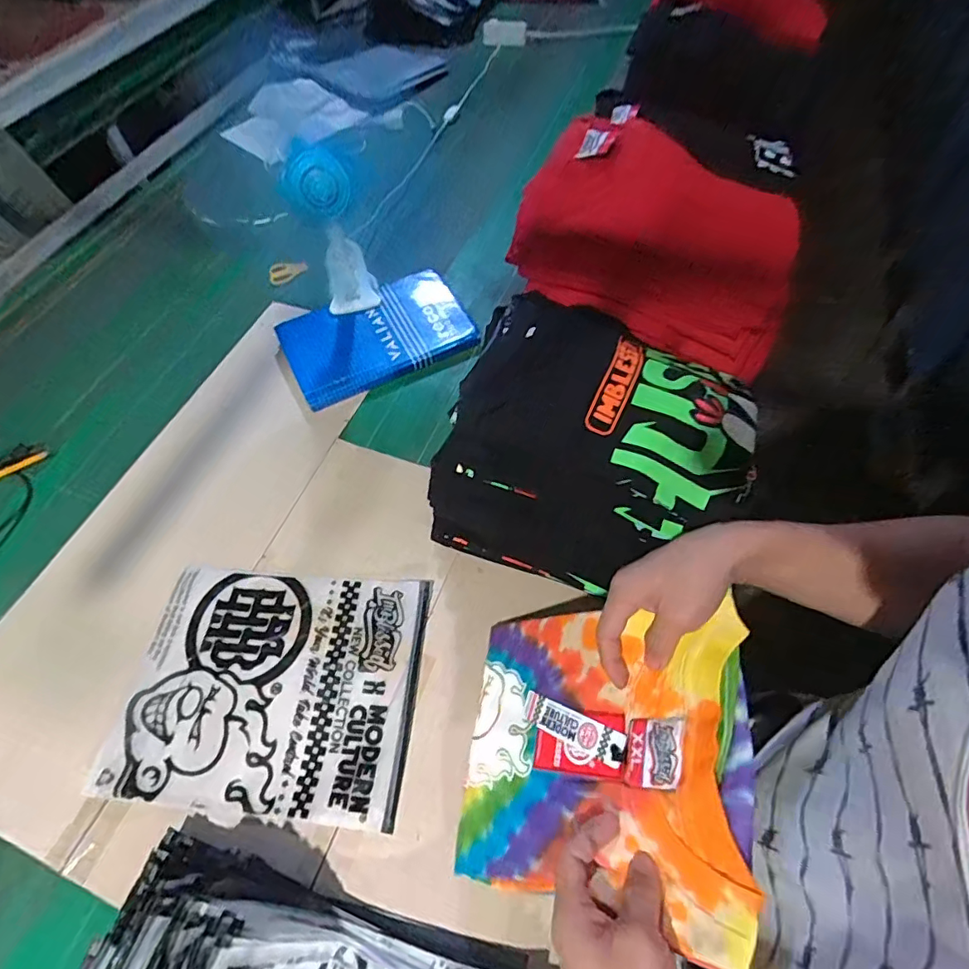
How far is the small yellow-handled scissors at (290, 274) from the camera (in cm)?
92.7
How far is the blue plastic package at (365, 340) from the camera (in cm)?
79.7
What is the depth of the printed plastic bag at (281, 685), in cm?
56.3
